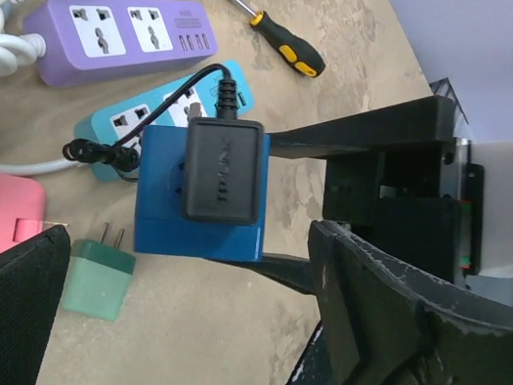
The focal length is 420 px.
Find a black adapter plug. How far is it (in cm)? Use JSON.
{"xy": [224, 148], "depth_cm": 13.8}
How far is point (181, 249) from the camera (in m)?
0.182
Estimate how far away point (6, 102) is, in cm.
27.7
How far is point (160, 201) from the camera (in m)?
0.183
